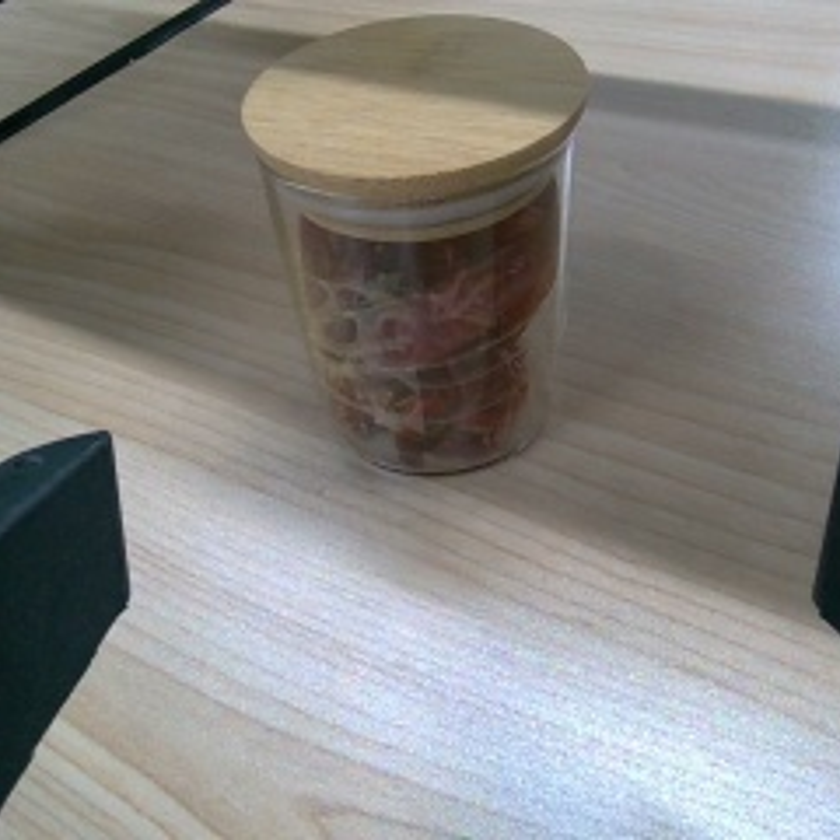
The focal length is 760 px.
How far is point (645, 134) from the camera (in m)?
0.274
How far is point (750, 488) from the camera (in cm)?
16.9
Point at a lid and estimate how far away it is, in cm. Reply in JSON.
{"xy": [404, 113], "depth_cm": 13.5}
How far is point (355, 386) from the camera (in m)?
0.165
